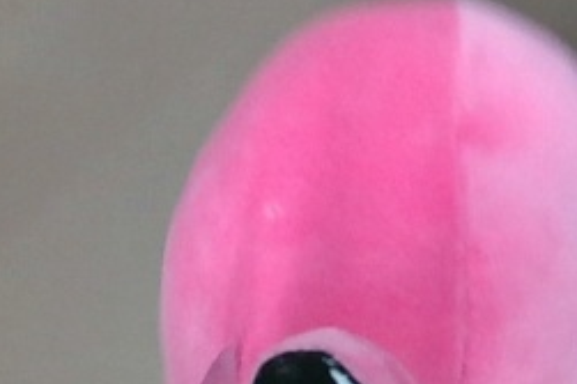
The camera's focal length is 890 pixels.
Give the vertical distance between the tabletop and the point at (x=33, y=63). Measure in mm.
0mm
